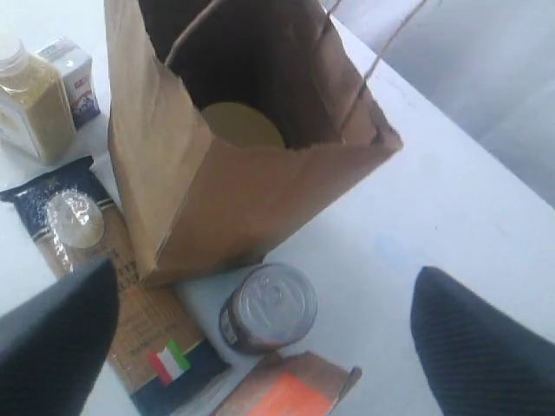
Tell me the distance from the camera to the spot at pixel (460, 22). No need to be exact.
approx. 69 centimeters

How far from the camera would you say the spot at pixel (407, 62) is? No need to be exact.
approx. 79 centimeters

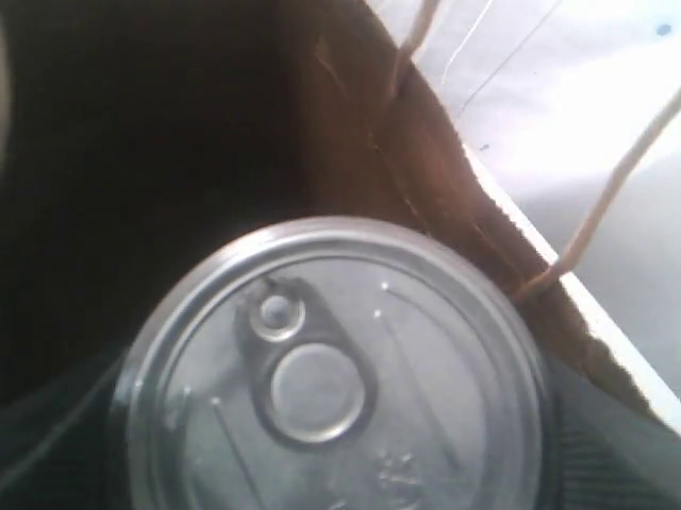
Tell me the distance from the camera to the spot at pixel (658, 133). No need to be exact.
approx. 44 centimeters

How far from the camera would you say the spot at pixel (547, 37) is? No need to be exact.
approx. 48 centimeters

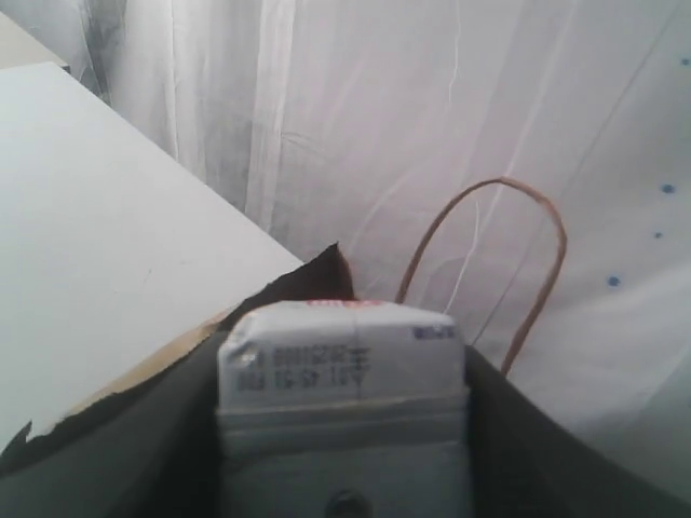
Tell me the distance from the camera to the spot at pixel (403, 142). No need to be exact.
approx. 60 centimeters

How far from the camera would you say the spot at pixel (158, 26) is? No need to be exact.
approx. 84 centimeters

